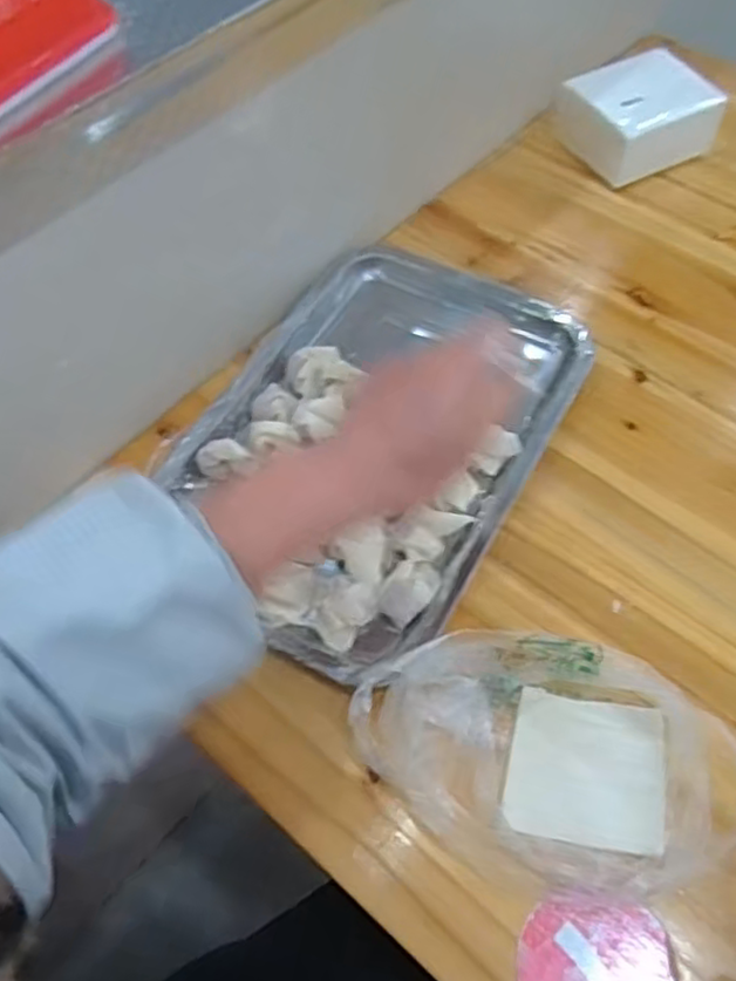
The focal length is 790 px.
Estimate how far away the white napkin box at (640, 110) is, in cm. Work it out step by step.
Edges: (564, 146), (714, 84)
Actual size ≈ 13.6 cm
Size in the image = √((714 - 564)² + (146 - 84)²) = 162 px
Distance = focal length × actual size / size in the image = 790 × 13.6 / 162 = 66.3 cm
